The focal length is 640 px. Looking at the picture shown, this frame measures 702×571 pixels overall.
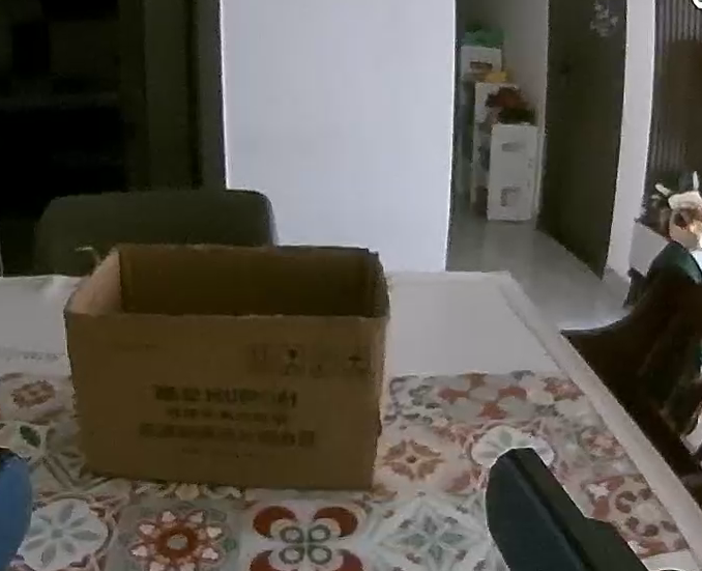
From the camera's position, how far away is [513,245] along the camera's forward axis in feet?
11.426

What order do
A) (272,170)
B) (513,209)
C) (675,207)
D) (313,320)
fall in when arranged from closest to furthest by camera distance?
(313,320) < (272,170) < (675,207) < (513,209)

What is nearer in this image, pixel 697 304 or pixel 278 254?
pixel 278 254

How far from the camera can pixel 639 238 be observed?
2.537 meters

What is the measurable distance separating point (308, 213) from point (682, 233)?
1.506 m

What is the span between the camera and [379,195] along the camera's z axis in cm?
168.4

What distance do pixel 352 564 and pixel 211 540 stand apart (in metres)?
0.101

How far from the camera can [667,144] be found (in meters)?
2.487

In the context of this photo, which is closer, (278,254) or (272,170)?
(278,254)

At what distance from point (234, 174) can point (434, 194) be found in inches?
21.03

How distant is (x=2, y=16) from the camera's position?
4.981 ft

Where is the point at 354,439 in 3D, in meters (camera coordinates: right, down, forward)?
(0.004, 0.113, 0.459)

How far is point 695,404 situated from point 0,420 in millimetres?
784

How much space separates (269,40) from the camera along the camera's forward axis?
1.498 meters

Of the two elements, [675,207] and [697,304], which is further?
[675,207]

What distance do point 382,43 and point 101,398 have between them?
132.6cm

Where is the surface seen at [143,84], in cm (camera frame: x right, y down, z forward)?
(-58.2, -57.7, 169.2)

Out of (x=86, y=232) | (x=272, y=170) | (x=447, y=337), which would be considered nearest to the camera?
(x=447, y=337)

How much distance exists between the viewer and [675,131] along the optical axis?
8.095 feet

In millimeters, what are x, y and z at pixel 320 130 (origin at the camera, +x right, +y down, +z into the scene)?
(-73, -396, 1600)

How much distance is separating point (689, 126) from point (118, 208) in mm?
2472

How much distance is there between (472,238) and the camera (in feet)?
11.625

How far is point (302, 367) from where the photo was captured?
0.434 meters
